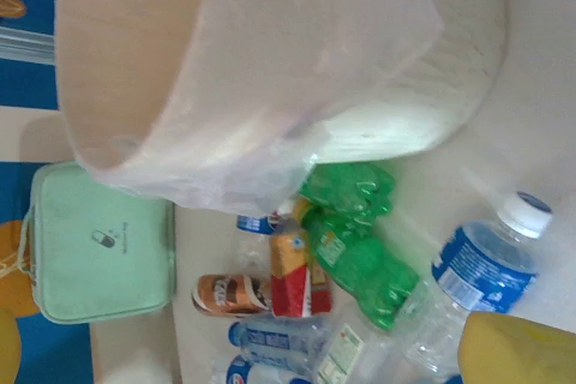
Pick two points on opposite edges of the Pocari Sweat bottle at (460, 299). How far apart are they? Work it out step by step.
Physical span ~ 16.2 cm
Edge pixels: (414, 362), (537, 199)
Apparent span = sqrt((537 - 414)**2 + (362 - 199)**2) = 204 px
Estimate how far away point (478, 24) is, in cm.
35.4
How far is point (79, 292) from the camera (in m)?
0.737
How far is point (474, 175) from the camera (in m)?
0.406
